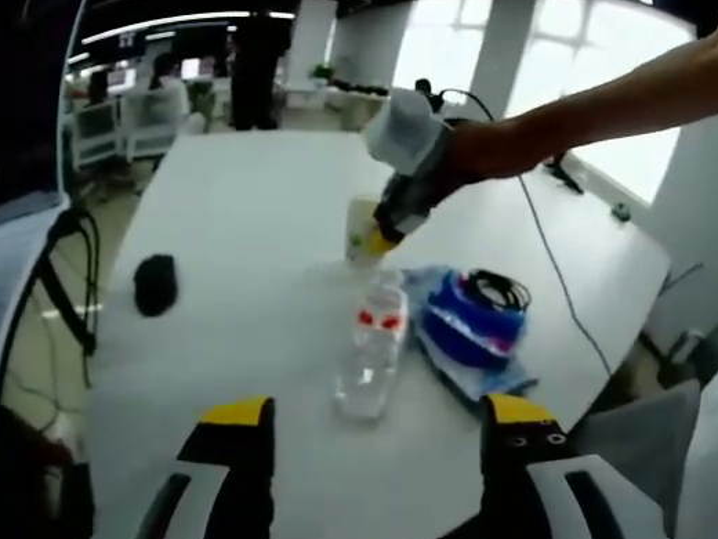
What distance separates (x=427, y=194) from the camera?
0.284m

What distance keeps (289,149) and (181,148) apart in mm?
358

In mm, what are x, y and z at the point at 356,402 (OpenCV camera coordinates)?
(-3, 125, 257)

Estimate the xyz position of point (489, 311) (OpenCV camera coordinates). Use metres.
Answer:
(0.159, 0.052, 0.333)

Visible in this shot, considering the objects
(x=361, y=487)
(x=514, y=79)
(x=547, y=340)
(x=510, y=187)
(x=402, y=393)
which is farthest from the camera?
(x=514, y=79)

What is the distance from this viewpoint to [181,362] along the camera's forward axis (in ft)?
0.823

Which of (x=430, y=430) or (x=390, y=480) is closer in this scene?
(x=390, y=480)

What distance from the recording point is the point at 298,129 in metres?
2.859

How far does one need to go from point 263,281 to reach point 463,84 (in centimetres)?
366.7

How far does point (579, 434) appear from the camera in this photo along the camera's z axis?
0.796 ft

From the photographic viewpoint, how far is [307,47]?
4324 millimetres

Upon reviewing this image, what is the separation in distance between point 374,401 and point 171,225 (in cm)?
42.3

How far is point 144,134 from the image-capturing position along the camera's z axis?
1581mm

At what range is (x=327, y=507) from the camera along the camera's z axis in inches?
6.89

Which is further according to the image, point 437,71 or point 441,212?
point 437,71

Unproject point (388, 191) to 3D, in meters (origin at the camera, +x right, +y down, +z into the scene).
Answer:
(0.034, -0.091, 0.334)

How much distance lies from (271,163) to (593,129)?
689mm

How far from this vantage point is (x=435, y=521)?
17.0 cm

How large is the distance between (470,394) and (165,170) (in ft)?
2.598

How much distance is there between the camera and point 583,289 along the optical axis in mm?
482

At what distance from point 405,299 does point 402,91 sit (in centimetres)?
20.5

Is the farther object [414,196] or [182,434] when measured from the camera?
[414,196]

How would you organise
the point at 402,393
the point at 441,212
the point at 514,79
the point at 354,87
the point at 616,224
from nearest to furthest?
the point at 402,393, the point at 441,212, the point at 616,224, the point at 514,79, the point at 354,87
